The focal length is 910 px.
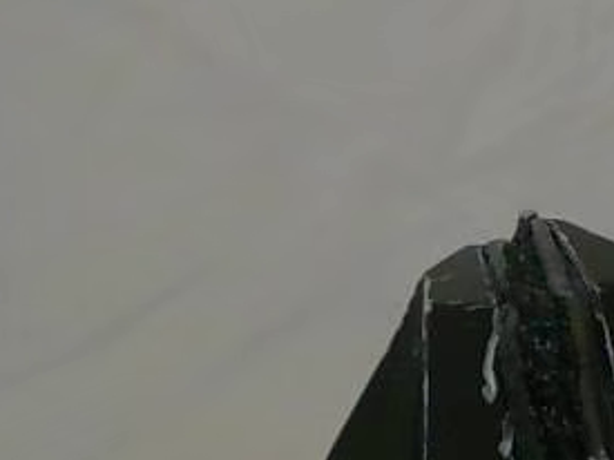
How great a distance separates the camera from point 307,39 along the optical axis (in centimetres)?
47.8

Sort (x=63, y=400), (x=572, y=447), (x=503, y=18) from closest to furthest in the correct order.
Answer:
(x=572, y=447), (x=63, y=400), (x=503, y=18)

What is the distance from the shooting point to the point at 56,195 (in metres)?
0.412

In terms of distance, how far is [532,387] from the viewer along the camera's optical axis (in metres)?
0.071

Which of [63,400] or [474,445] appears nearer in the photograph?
[474,445]

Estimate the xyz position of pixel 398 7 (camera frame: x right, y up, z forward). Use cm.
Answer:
(4.9, 11.9, 48.0)

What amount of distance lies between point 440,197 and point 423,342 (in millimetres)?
267

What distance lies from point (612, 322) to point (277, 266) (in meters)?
0.261

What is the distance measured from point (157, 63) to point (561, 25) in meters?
0.214

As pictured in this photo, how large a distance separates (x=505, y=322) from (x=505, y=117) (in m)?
0.308

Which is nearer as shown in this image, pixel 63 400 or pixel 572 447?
pixel 572 447

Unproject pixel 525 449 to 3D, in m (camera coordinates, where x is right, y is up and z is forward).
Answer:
(0.016, -0.016, 0.067)

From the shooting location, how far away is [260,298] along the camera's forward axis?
1.054 feet

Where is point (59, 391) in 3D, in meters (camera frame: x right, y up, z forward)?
(-0.079, -0.052, 0.311)

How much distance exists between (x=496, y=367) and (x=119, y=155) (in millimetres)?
371

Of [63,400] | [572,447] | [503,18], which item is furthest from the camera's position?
[503,18]

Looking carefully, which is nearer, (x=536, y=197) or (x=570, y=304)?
(x=570, y=304)

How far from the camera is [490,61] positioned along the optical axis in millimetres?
411

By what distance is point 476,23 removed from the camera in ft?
1.457

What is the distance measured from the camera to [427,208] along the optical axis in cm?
33.8

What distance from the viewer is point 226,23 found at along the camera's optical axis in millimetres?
519

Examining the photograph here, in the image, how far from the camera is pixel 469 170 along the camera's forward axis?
1.144 ft

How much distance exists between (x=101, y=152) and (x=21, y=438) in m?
0.168
